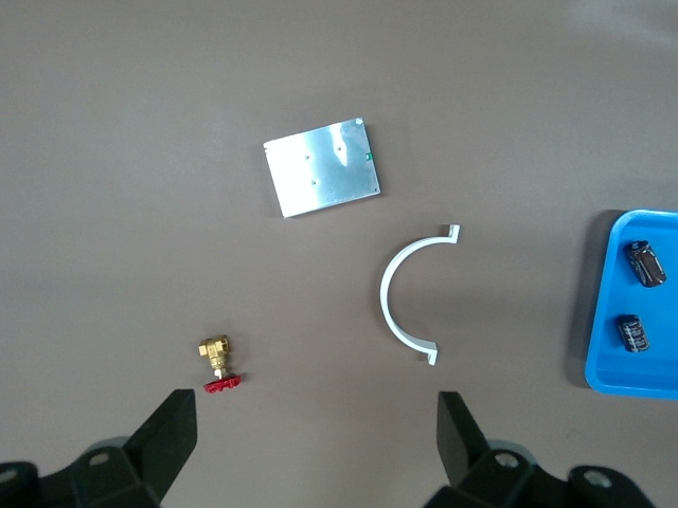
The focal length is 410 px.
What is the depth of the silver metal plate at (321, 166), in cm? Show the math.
Real span ≈ 12.9 cm
Edge pixels: (273, 180), (371, 155)
Apparent span = √((371 - 273)² + (180 - 155)²) = 101 px
Depth = focal length · real span / apparent span = 410 · 12.9 / 101 = 52.4 cm
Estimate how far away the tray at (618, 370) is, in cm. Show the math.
Real span ≈ 26.4 cm
Edge pixels: (631, 211), (631, 395)
Apparent span = 395 - 211 = 184 px
Depth = focal length · real span / apparent span = 410 · 26.4 / 184 = 58.8 cm
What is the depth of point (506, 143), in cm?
55.7
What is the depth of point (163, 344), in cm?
60.0
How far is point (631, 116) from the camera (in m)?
0.552
